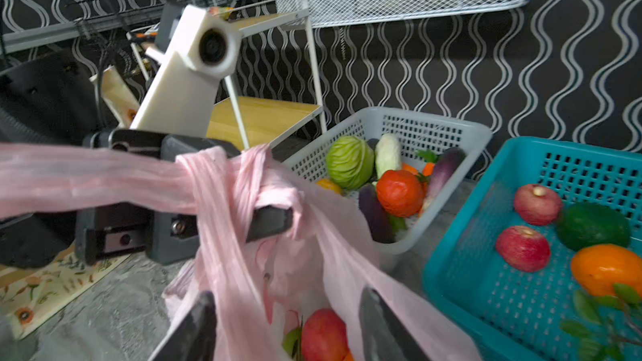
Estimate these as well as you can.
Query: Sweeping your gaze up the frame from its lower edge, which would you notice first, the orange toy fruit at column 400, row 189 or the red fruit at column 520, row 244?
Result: the red fruit
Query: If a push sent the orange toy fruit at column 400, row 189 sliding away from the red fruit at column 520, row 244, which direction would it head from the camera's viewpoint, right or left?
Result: left
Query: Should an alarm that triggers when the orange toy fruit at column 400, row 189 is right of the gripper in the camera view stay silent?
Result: no
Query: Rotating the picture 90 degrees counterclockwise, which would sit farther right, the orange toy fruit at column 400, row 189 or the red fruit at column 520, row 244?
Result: the red fruit
